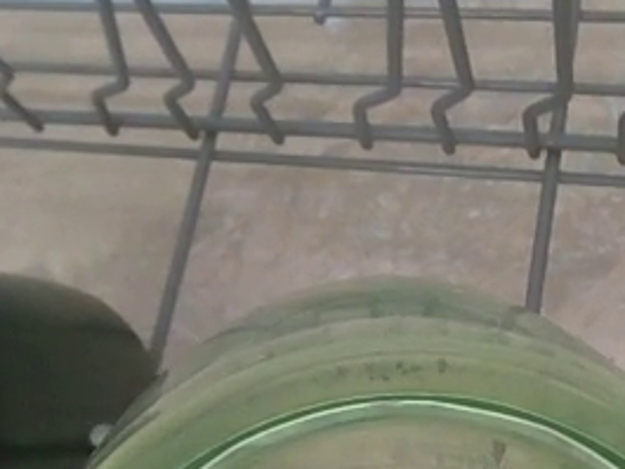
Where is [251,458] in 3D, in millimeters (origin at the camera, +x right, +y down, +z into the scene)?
(-5, 20, 81)

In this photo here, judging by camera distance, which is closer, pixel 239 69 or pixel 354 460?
pixel 354 460

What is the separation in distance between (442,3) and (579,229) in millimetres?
95

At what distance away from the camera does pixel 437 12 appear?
341mm

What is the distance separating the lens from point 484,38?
0.334m

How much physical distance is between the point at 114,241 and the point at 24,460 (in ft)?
0.545

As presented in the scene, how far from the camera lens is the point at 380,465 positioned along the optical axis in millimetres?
82

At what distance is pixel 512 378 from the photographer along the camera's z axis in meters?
0.074

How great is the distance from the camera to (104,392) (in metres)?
0.224

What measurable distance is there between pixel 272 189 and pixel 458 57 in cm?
7.9

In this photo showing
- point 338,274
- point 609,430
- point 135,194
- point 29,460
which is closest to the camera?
point 609,430

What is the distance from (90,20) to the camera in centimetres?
39.2

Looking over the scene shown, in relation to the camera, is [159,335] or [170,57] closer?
[159,335]

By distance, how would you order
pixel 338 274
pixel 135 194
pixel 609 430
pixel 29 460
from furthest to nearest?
pixel 135 194 → pixel 338 274 → pixel 29 460 → pixel 609 430

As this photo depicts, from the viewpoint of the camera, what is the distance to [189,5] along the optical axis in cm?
37.3

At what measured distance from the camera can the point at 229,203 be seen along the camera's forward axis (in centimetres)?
33.6

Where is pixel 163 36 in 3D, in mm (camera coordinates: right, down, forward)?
(-55, -74, 364)

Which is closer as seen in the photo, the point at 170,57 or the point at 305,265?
the point at 305,265

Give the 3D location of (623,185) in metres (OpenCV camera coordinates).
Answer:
(0.101, -0.016, 0.295)

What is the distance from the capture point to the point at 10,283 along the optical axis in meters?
0.223

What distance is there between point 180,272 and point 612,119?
15.6 centimetres

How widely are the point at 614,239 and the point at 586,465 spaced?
226mm

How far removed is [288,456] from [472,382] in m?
0.018
